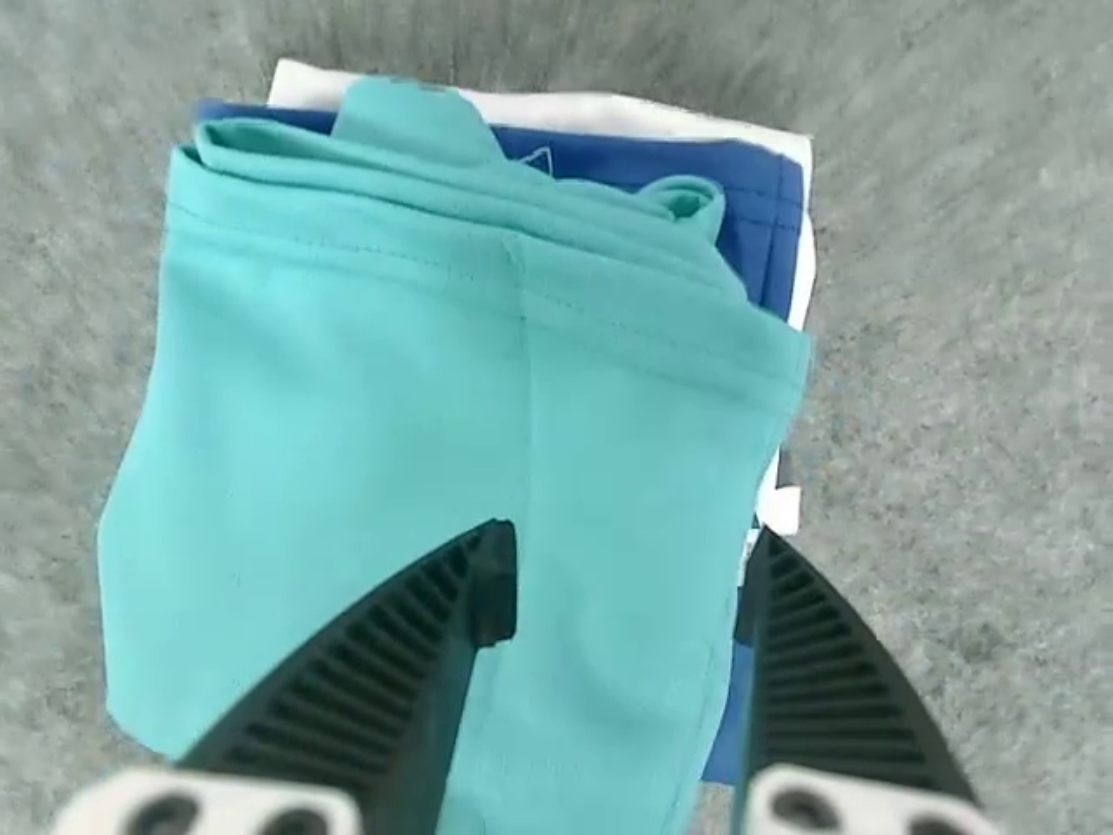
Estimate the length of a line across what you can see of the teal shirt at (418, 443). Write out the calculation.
Physical size ≈ 16.8 cm
Opposite edges: (148, 391), (797, 516)
Size in the image = √((797 − 148)² + (516 − 391)²) = 661 px
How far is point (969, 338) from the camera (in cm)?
23.2
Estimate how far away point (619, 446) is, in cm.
16.8
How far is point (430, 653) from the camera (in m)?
0.101
